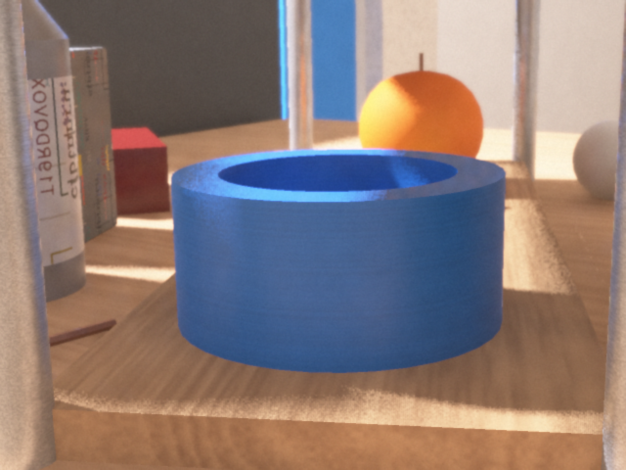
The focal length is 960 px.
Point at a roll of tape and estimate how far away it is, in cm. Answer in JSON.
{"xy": [339, 258], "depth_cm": 25.7}
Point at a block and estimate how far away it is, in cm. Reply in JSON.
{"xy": [140, 172], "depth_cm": 55.4}
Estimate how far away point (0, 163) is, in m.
0.223
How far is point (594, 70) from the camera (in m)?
4.537
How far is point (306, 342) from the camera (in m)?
0.263
